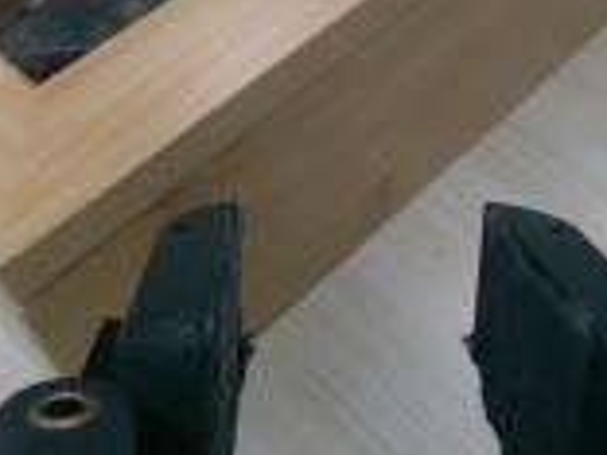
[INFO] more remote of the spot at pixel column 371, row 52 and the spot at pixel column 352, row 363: The spot at pixel column 352, row 363
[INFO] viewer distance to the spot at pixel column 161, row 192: 13.3 centimetres
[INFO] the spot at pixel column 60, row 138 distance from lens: 12.8 centimetres
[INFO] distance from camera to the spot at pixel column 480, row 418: 19.4 centimetres
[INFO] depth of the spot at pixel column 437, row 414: 19.5 centimetres
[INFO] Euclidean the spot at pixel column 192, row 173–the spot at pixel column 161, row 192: 0.7 centimetres
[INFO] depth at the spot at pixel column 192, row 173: 13.7 centimetres
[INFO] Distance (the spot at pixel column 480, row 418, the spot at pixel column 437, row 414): 1.0 centimetres
